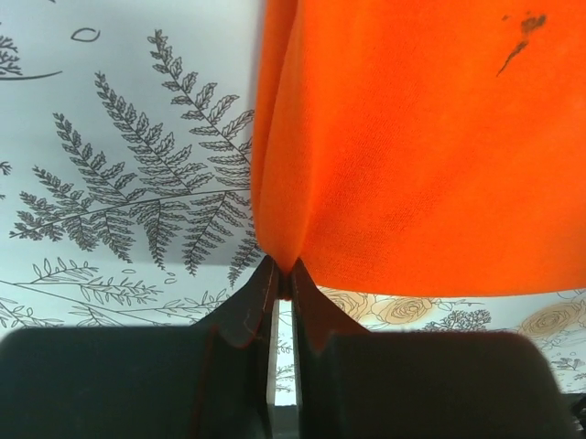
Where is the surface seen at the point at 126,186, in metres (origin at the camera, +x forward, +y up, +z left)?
(0.118, 0.012, 0.052)

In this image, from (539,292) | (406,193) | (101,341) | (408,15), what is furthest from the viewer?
(539,292)

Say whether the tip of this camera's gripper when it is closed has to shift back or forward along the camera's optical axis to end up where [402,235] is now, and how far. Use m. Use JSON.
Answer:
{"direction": "back", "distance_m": 0.019}

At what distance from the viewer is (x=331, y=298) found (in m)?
0.173

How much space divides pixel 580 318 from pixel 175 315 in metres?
0.244

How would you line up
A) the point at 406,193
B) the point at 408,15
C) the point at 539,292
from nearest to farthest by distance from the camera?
1. the point at 408,15
2. the point at 406,193
3. the point at 539,292

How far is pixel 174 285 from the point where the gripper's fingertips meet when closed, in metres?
0.047

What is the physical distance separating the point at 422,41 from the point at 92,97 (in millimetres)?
89

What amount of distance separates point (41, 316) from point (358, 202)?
14.4 cm

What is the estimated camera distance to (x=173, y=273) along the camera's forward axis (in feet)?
0.485

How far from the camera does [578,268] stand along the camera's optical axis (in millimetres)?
158

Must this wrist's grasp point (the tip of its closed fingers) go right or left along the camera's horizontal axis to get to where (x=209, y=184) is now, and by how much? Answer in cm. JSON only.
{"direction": "left", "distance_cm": 2.4}

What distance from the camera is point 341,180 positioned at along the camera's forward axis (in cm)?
11.5

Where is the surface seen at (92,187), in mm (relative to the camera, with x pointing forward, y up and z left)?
(116, 11, 63)

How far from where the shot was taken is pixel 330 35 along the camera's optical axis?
0.086m

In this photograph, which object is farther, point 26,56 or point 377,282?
point 377,282

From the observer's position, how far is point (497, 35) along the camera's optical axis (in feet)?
0.294

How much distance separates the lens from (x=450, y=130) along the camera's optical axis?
0.106 m

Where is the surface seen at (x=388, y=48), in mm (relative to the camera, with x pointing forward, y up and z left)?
(91, 44, -26)

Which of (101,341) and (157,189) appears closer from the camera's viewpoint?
(101,341)

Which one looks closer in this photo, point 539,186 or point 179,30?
point 179,30

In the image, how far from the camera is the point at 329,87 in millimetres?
95

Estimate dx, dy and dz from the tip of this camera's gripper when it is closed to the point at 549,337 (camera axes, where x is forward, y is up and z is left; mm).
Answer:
(86, -58, -177)

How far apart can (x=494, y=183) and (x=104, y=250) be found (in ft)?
0.466

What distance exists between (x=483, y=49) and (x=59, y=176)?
128 mm

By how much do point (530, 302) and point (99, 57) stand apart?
0.234m

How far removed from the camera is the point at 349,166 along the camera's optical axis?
0.368 feet
